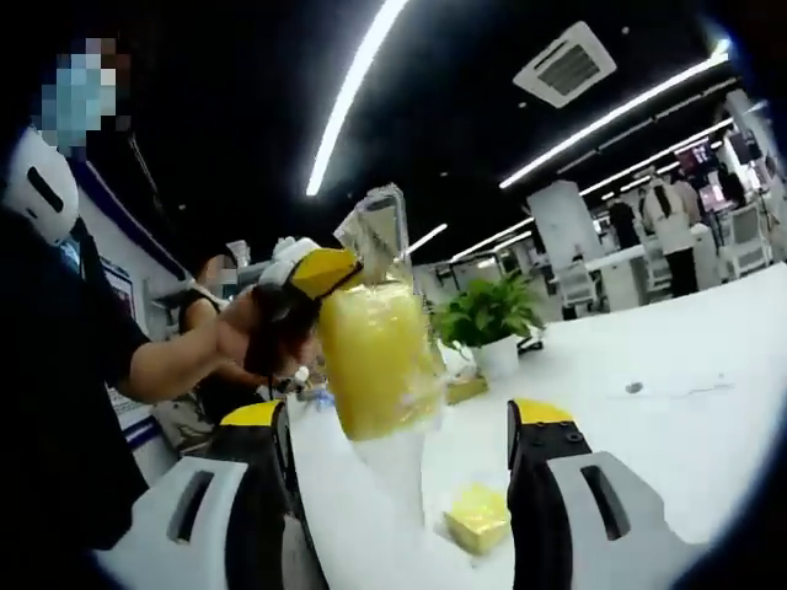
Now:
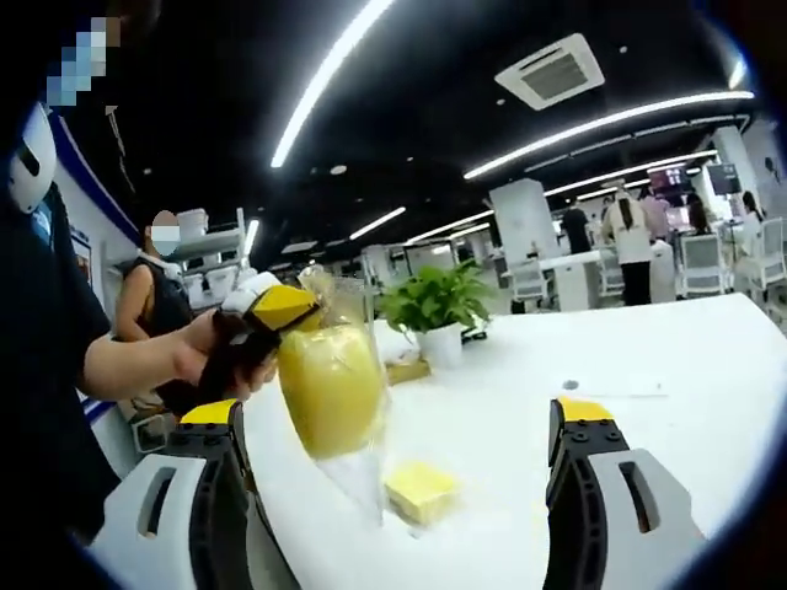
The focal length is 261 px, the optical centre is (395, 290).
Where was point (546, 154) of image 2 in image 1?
[575, 152]
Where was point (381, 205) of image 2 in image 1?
[422, 224]
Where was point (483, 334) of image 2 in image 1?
[539, 344]
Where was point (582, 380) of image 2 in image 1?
[644, 381]
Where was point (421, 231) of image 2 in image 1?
[464, 247]
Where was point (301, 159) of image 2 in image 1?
[336, 184]
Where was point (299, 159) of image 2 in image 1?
[334, 184]
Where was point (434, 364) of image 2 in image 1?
[492, 379]
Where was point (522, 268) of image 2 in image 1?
[568, 272]
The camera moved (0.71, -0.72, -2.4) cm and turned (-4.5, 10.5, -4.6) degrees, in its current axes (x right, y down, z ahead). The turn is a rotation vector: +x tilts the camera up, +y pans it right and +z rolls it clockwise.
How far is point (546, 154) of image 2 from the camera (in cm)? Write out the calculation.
Same point in image 1: (575, 152)
Lens distortion: too large to triangulate
Depth ~ 380.5 cm
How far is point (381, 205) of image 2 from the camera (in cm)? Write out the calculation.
Same point in image 1: (422, 224)
Lens distortion: small
With the camera's turn undone = (422, 224) rotated by (4.5, -10.5, 4.6) degrees = (380, 202)
Disparity in y = 202 - 205 = -3 px, too small to triangulate
Depth ~ 503.2 cm
